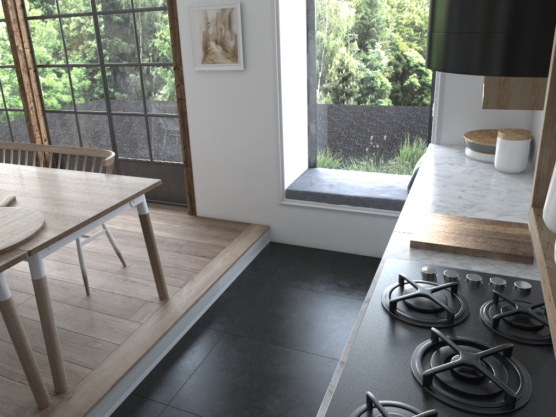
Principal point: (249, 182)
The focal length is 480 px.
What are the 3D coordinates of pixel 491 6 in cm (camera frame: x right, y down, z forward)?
(40, -29, 79)

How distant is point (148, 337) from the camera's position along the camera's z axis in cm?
258

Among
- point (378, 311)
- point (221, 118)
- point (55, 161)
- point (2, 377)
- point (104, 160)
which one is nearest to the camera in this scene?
point (378, 311)

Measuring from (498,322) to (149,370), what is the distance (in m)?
1.82

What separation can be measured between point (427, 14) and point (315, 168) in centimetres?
147

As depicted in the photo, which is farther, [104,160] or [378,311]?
[104,160]

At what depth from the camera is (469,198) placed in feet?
7.26

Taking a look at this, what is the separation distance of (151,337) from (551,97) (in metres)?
2.43

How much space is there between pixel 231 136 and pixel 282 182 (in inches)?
21.4

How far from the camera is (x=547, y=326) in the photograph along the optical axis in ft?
4.22

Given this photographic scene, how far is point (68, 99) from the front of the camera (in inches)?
179

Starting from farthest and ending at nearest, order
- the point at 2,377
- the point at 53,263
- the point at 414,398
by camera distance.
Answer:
the point at 53,263, the point at 2,377, the point at 414,398

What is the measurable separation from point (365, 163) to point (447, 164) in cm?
129

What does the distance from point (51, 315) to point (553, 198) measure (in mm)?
2137

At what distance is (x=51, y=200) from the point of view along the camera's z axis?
2.50 metres

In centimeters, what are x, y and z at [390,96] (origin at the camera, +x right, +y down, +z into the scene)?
(109, -67, 374)

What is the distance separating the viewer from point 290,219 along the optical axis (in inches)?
149

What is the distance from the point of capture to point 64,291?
3.08 metres

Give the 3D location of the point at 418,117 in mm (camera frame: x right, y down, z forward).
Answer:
(1295, -503, 3701)

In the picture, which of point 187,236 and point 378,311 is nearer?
point 378,311

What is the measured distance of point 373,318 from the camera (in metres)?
1.38

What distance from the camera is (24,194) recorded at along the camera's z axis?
2617mm

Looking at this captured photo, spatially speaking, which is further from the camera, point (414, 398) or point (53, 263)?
point (53, 263)
